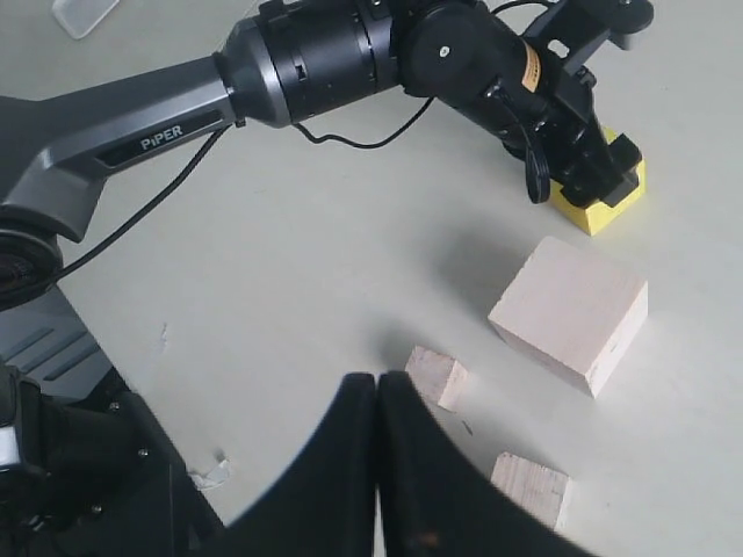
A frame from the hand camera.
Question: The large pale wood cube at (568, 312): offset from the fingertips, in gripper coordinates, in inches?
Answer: You'd move 5.7 inches right, 4.2 inches down and 10.5 inches forward.

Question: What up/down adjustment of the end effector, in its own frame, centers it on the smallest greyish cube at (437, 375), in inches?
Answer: You'd move 7.3 inches down.

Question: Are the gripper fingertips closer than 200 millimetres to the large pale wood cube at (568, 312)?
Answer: No.

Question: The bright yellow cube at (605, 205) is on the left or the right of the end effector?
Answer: I'm going with right.

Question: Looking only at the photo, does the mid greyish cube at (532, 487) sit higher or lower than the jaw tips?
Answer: The mid greyish cube at (532, 487) is lower in the photo.

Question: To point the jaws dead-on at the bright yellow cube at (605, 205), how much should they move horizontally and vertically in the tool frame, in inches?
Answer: Aligning the claw with the bright yellow cube at (605, 205) in the tool frame takes 7.8 inches right and 2.1 inches down.

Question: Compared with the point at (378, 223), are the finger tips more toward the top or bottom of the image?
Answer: The finger tips are closer to the bottom edge than the point at (378, 223).

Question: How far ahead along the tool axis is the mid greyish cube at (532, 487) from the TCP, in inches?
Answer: Around 8.7 inches to go.

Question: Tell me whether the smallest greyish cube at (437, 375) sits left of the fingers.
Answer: No.

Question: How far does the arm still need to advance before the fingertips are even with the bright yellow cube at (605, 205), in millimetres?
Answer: 359 millimetres or so.

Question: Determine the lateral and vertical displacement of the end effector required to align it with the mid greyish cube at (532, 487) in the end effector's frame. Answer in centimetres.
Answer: The sideways and vertical offset from the gripper's axis to the mid greyish cube at (532, 487) is 11.5 centimetres right and 22.0 centimetres down.

